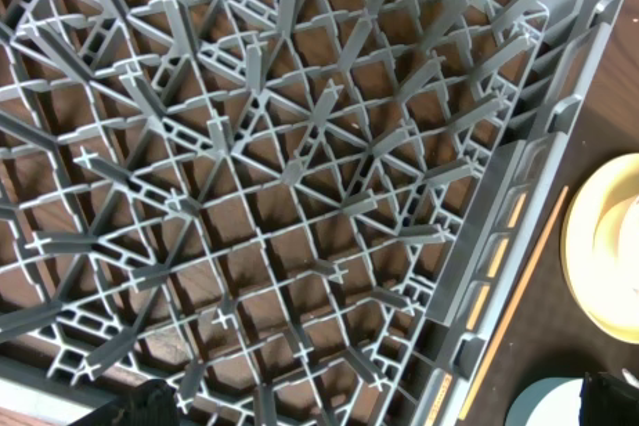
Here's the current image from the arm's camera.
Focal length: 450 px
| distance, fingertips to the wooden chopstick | 38.2 centimetres |
